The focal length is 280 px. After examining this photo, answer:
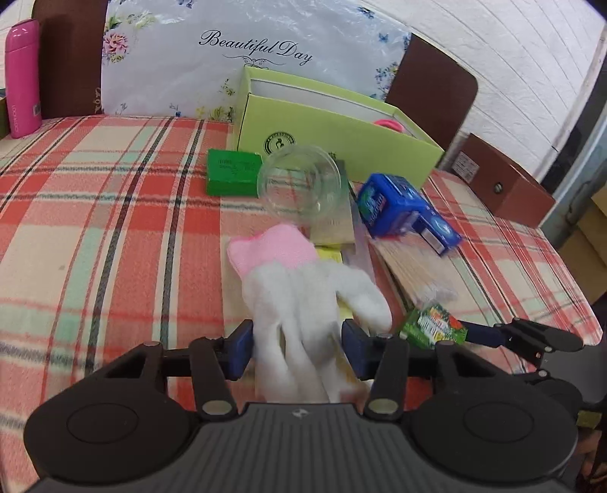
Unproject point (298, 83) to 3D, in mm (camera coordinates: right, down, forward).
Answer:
(-2, -271, 381)

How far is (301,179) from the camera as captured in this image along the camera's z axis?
0.324 metres

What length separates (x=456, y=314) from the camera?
26.0 centimetres

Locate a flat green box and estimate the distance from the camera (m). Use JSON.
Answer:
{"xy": [233, 171], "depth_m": 0.269}

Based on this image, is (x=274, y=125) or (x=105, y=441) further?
(x=274, y=125)

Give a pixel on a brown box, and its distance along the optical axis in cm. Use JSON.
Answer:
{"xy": [505, 186], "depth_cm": 45.1}

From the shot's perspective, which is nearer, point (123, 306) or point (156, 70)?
point (123, 306)

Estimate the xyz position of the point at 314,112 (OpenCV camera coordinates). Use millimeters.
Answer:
(16, -157, 278)

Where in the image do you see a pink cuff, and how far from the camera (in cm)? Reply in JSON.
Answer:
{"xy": [278, 250], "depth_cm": 18.1}

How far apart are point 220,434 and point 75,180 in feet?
0.974

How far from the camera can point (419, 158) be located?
1.139ft

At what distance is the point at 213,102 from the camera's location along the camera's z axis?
382 mm

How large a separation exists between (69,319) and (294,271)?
15.7cm

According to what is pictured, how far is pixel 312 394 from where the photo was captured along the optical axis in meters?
0.124

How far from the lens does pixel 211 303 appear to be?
18.9 centimetres

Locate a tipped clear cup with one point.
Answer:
(300, 186)

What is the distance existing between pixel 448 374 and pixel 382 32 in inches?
19.16

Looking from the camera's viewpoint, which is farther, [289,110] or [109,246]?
[289,110]

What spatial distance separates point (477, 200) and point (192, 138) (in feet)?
1.811

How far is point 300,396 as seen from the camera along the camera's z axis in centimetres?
12.3

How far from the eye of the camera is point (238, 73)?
1.166ft
